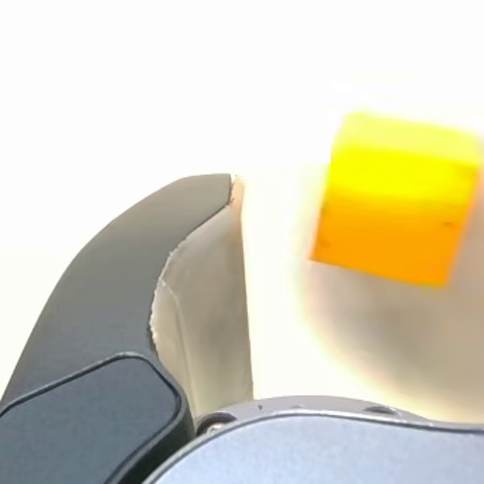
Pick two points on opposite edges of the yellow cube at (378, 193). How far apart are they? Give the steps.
Physical size ≈ 3.8 cm
Endpoints: (327, 182), (469, 215)
Apparent size = √((469 - 327)² + (215 - 182)²) = 146 px
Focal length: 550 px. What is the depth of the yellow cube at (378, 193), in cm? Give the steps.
Depth = focal length × physical size / apparent size = 550 × 3.8 / 146 = 14.3 cm
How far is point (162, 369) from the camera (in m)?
0.071
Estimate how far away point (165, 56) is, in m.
0.191
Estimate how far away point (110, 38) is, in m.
0.194
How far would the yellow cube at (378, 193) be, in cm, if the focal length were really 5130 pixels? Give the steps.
Depth = focal length × physical size / apparent size = 5130 × 3.8 / 146 = 133.5 cm
